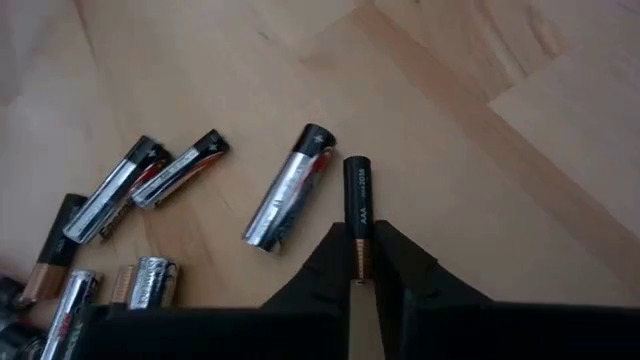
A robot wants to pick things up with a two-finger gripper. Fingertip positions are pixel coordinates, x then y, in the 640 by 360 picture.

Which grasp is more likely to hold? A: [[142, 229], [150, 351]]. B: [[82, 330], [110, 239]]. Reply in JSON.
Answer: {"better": "A", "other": "misses"}

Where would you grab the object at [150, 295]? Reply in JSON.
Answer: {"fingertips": [[142, 339], [158, 234]]}

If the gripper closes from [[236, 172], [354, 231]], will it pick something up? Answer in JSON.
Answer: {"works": true}

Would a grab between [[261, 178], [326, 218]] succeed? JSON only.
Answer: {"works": true}

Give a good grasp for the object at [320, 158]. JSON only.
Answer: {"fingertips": [[229, 170], [369, 222]]}

